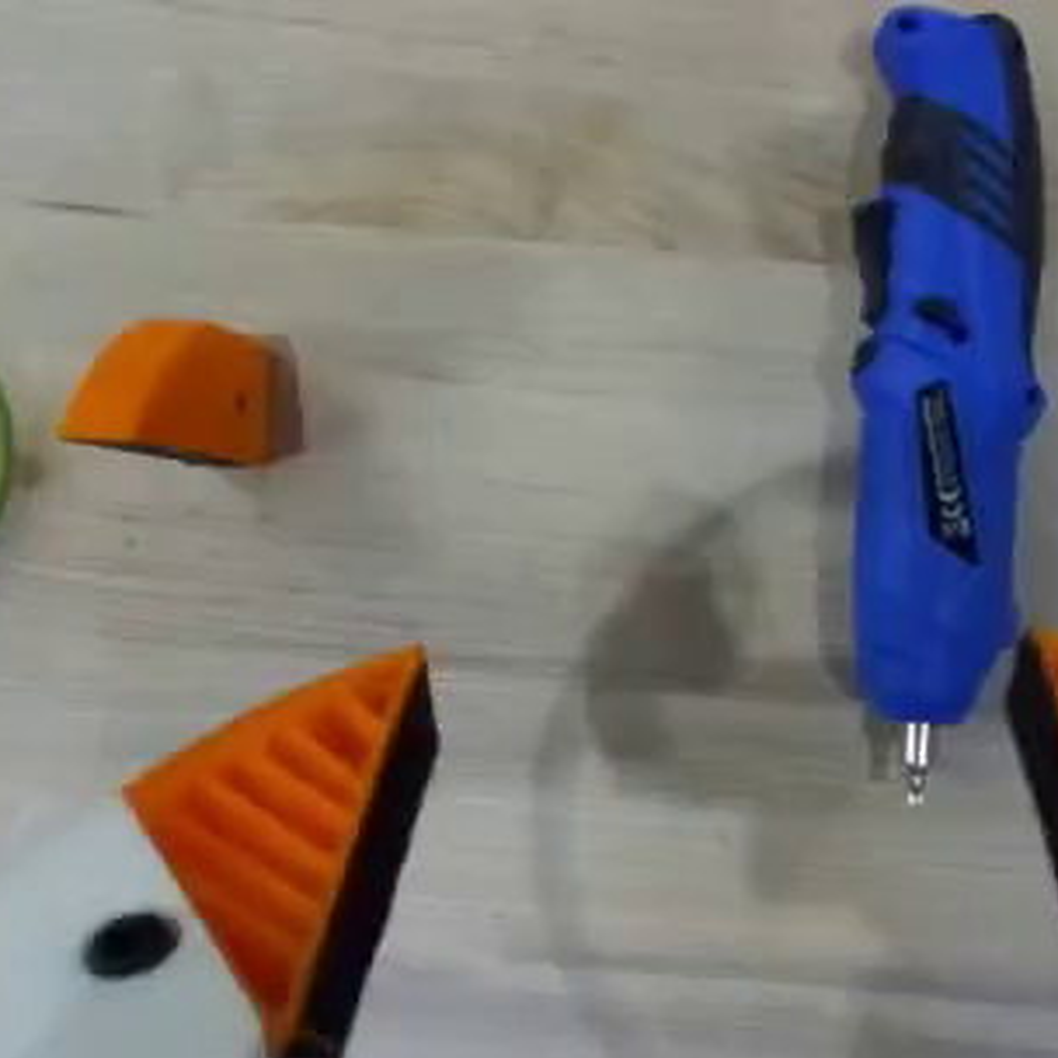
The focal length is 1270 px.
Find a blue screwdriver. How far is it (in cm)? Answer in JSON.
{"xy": [944, 227], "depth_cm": 35.7}
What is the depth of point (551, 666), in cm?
40.5
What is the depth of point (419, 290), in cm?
40.3
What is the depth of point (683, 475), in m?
0.40
